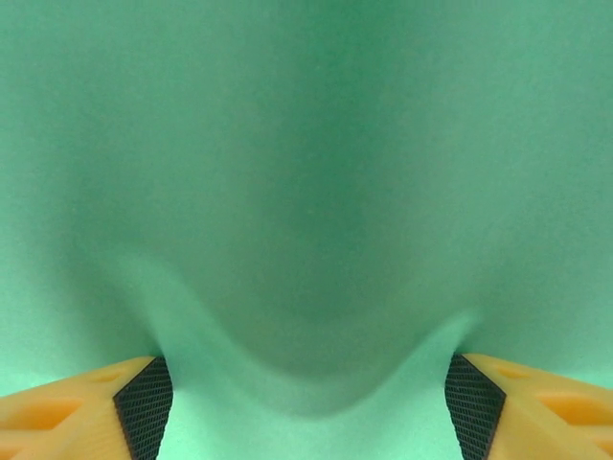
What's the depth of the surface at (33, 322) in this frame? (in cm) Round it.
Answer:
~8 cm
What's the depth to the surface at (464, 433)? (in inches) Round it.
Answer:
~3 in
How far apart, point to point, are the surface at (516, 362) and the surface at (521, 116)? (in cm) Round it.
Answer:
~6 cm
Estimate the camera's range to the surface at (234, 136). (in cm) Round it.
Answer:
~6 cm
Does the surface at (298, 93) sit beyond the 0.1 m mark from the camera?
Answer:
Nope
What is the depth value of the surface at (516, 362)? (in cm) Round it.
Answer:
~9 cm
